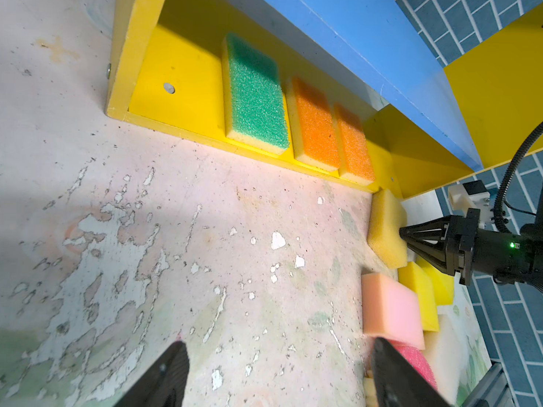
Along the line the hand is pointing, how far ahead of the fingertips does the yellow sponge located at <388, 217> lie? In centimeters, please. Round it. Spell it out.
twenty-eight centimetres
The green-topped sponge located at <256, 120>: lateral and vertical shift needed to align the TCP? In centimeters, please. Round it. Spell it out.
left: two centimetres; up: five centimetres
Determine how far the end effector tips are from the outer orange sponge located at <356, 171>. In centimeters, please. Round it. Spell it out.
thirty centimetres
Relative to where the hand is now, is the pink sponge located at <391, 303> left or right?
right
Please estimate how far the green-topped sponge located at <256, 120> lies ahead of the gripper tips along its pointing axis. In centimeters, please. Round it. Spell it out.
twenty centimetres
